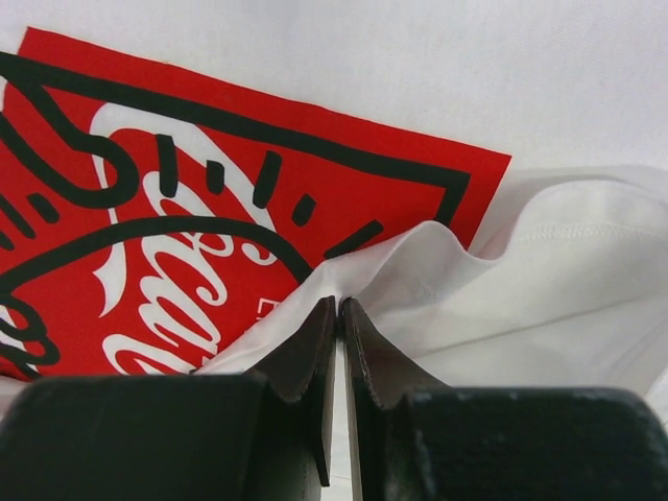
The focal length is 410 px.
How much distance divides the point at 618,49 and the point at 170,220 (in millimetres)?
154

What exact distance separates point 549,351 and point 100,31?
202 mm

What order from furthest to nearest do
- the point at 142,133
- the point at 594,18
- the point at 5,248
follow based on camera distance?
the point at 5,248 > the point at 142,133 > the point at 594,18

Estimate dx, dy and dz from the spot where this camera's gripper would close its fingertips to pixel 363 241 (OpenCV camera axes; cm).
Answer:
(0.9, -2.4, 0.4)

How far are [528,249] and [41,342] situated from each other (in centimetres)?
21.7

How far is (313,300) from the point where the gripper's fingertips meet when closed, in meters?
0.01

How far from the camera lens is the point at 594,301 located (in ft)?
0.54

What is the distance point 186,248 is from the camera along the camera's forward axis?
0.16 metres

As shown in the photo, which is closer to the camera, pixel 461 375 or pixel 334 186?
pixel 334 186

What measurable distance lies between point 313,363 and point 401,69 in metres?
0.09

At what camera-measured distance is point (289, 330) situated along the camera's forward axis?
0.560 ft

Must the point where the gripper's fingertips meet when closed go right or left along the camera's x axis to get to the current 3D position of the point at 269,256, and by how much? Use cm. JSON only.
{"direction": "left", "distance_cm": 2.7}

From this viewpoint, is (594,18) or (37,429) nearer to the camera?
(37,429)

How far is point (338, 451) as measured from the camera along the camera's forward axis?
0.391ft

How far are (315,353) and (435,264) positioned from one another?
7.8 cm

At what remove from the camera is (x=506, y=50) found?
0.12 m

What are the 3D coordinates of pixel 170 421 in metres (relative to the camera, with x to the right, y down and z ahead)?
(-0.013, 0.013, 0.032)

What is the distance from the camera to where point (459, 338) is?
0.18 meters

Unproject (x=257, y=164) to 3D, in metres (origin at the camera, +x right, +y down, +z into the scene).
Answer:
(-0.029, -0.032, 0.140)

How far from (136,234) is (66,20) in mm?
71

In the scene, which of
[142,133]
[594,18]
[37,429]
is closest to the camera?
[37,429]

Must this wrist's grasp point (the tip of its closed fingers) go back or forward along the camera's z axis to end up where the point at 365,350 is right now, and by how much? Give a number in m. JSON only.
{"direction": "back", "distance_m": 0.057}

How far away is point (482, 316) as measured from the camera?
0.558 ft

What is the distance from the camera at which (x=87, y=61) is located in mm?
124

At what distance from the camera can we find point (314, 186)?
0.14 metres

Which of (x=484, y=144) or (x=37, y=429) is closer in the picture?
(x=37, y=429)

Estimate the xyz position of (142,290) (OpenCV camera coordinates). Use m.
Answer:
(-0.083, 0.014, 0.169)
